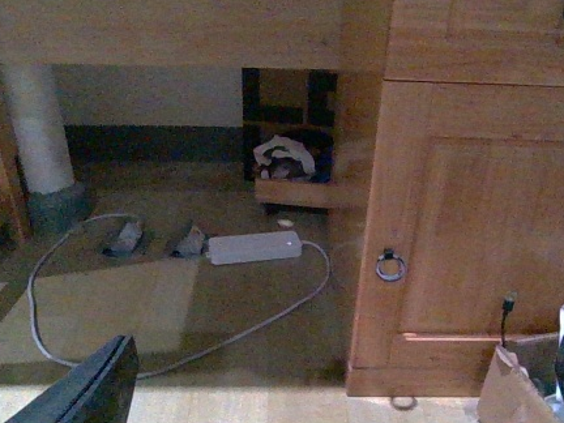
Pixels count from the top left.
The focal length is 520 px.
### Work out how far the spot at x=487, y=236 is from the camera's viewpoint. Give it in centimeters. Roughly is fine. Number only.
71

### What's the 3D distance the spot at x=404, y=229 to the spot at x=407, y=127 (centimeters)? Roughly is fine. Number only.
15

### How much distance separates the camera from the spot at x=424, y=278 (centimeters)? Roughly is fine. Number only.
74

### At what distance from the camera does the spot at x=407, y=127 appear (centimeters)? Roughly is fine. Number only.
63

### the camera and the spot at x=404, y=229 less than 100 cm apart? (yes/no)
yes

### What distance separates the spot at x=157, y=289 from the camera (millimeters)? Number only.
1103

